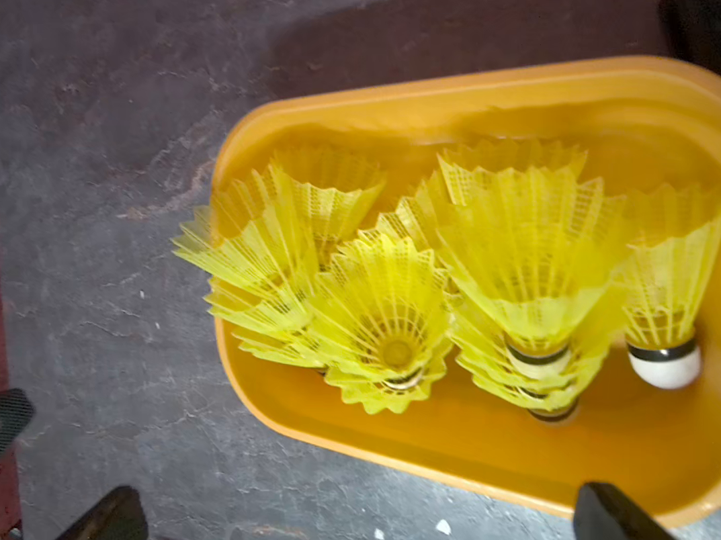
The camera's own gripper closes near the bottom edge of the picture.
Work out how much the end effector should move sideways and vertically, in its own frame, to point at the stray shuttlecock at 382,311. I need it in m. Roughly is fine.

Right: 0.01 m, down: 0.03 m.

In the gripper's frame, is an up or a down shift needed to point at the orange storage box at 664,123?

Up.

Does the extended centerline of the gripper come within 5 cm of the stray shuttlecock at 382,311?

Yes.

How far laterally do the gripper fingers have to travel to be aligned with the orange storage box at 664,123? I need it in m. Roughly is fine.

Right: 0.12 m.

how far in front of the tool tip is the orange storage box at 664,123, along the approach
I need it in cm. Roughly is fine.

12 cm.

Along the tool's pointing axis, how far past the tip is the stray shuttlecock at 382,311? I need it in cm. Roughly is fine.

12 cm.

